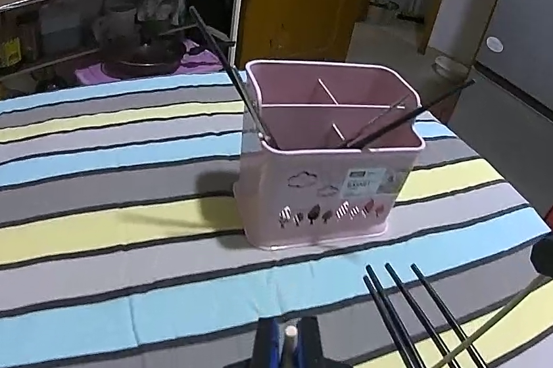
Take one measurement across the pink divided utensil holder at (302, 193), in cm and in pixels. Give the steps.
Actual size ≈ 17.1 cm
Opposite edges: (325, 242), (335, 63)
Apparent size = √((335 − 325)² + (242 − 63)²) = 179 px
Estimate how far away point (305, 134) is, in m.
0.344
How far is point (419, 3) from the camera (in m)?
3.556
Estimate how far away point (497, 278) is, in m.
0.383
